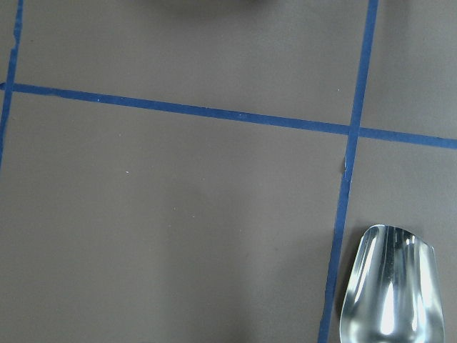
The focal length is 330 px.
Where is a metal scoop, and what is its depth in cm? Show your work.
Pixel: (393, 300)
Endpoints: (348, 284), (438, 284)
Size in the image = 438 - 348 = 90 px
Actual size ≈ 9.1 cm
Depth = focal length × actual size / size in the image = 330 × 9.1 / 90 = 33.4 cm
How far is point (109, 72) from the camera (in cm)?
38.2
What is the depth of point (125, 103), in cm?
38.0
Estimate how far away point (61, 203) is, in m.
0.39
